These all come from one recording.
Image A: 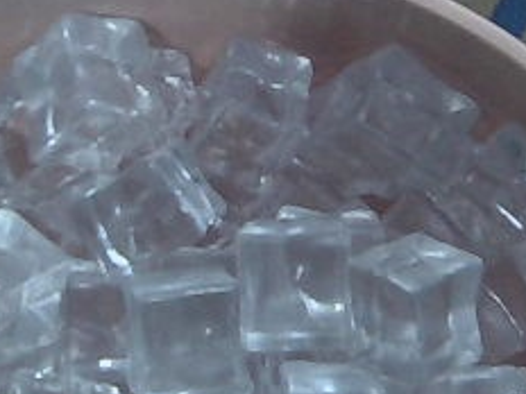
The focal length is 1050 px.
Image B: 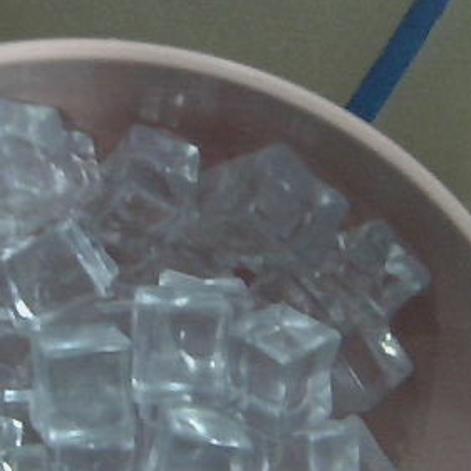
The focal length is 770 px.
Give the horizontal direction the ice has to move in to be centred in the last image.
right
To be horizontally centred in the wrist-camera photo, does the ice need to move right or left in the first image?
left
